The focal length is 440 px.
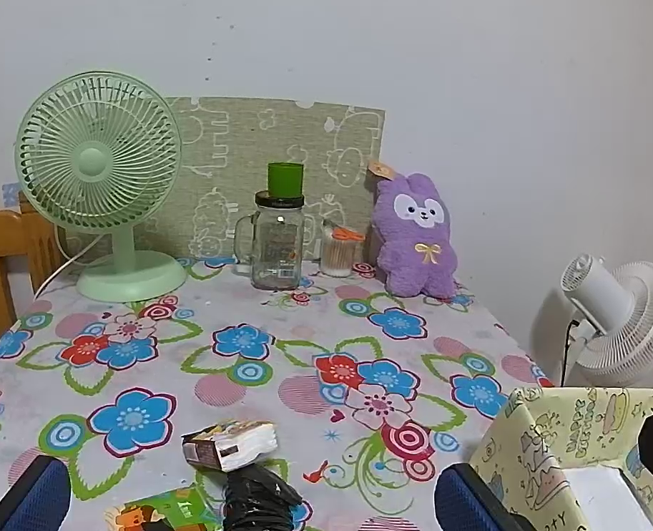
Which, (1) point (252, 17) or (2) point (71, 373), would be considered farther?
(1) point (252, 17)

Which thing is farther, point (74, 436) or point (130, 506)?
point (74, 436)

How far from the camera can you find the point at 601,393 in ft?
1.029

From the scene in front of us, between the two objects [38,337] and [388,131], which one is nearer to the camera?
[38,337]

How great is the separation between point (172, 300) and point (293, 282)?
181 millimetres

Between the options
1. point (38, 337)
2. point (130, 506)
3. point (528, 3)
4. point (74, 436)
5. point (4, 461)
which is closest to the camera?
point (130, 506)

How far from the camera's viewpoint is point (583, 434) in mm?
321

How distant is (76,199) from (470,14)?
723mm

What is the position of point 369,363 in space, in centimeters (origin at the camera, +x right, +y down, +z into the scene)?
(5.0, 11.1, 49.5)

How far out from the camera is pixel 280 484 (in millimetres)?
278

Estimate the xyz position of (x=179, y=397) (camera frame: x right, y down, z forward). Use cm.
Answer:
(-14.1, 12.7, 39.6)

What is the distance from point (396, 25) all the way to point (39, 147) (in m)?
0.589

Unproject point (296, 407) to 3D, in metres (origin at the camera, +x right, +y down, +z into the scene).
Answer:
(-0.027, 0.136, 0.406)

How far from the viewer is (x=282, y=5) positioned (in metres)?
0.638

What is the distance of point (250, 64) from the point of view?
665mm

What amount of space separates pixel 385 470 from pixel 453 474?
270 mm

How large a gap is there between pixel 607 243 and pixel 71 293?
111.9 centimetres

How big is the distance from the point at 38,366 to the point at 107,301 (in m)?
0.174

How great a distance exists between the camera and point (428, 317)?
0.631 meters

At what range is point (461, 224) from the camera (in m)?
0.832

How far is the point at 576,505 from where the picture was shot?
0.197 meters

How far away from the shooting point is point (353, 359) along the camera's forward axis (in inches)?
19.60

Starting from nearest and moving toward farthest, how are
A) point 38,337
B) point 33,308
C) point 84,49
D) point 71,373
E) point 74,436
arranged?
point 74,436
point 71,373
point 38,337
point 33,308
point 84,49
